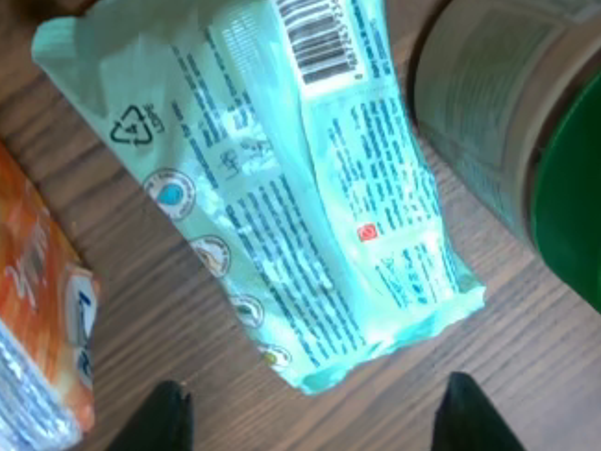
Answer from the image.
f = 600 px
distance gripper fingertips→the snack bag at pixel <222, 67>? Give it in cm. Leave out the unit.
7.5
